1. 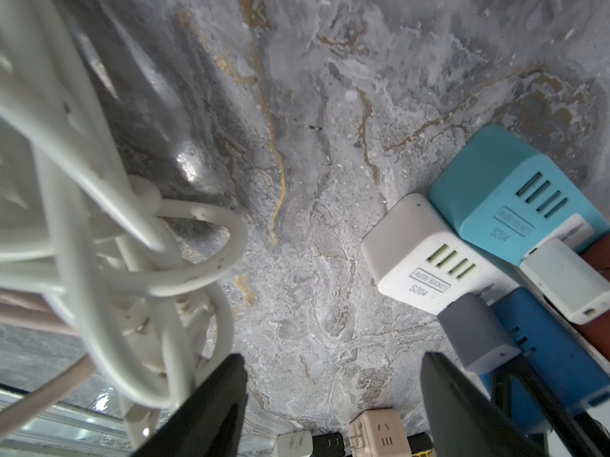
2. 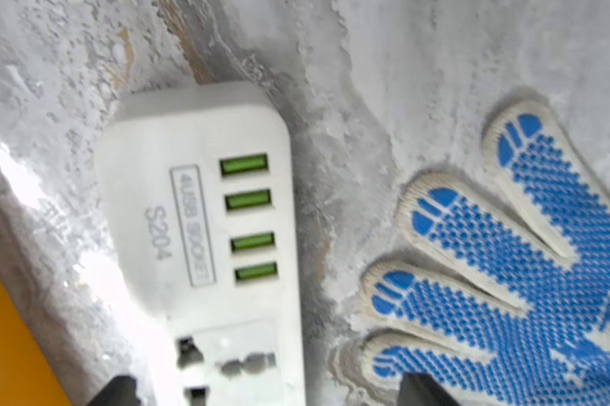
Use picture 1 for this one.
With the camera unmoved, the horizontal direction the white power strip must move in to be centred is left.
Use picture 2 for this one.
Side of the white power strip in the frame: left.
